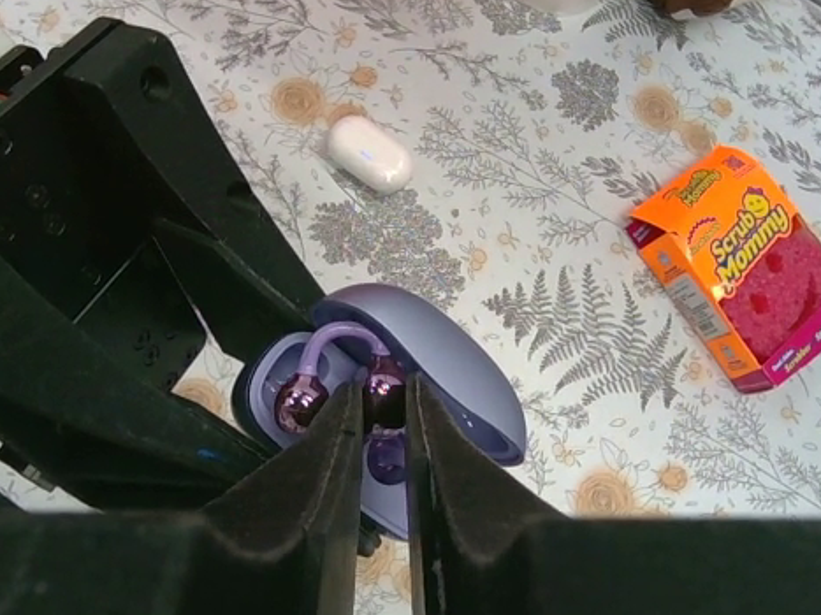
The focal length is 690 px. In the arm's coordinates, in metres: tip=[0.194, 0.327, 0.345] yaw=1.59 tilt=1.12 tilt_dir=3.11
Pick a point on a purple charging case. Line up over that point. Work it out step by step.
Purple charging case: pixel (419, 334)
Where the gripper would land: (383, 397)
Error right in the picture ≈ 0.007 m
Error up in the picture ≈ 0.013 m
Picture right, in the arm's axes = (cos(yaw), sin(yaw)) = (cos(1.59), sin(1.59)) = (-0.019, 1.000)
Picture up, in the arm's axes = (-sin(yaw), cos(yaw)) = (-1.000, -0.019)
Move = error right × picture right + error up × picture up = 0.007 × (-0.019, 1.000) + 0.013 × (-1.000, -0.019) = (-0.013, 0.007) m
Target = tip + move = (0.194, 0.327) + (-0.013, 0.007) = (0.181, 0.334) m
Distance to move = √((-0.013)² + 0.007²) = 0.015 m
Already lined up (within 0.02 m)? 0.015 < 0.02, so yes
